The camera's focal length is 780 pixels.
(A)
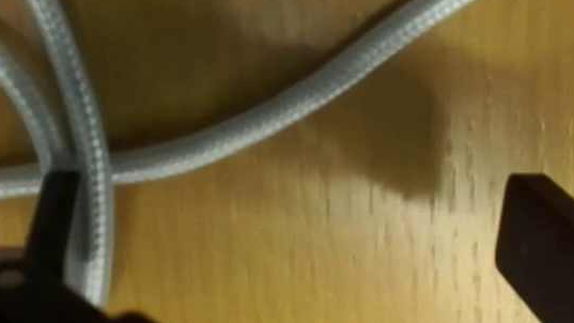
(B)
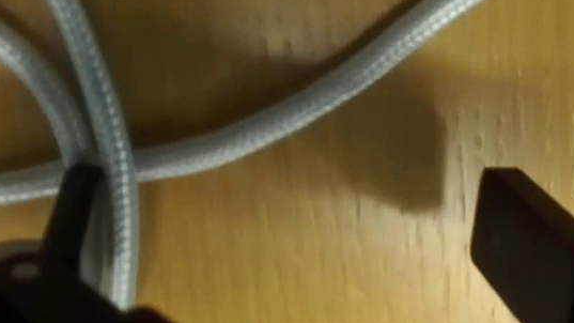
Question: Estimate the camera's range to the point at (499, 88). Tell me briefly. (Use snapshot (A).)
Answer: 188 millimeters or so.

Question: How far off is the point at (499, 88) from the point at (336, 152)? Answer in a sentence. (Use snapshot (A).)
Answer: The distance is about 40 millimeters.

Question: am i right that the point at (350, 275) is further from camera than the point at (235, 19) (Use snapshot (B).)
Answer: Yes

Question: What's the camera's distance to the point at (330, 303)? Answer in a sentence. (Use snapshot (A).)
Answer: The point at (330, 303) sits about 195 millimeters away.

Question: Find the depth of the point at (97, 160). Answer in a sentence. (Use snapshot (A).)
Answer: I'd say 163 millimeters.

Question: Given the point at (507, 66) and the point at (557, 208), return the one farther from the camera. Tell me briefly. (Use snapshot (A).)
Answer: Looks like the point at (507, 66).

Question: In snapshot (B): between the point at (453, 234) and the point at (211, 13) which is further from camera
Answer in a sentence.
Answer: I think the point at (453, 234).

